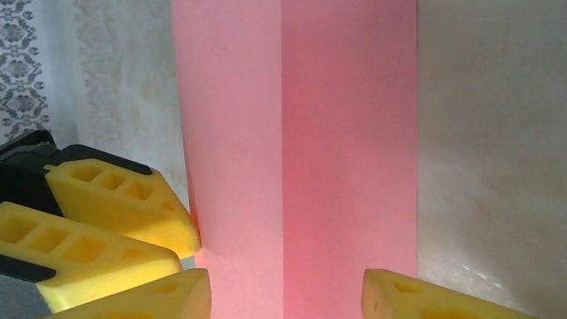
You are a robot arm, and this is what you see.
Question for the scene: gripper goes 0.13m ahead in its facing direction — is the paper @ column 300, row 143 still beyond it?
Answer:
No
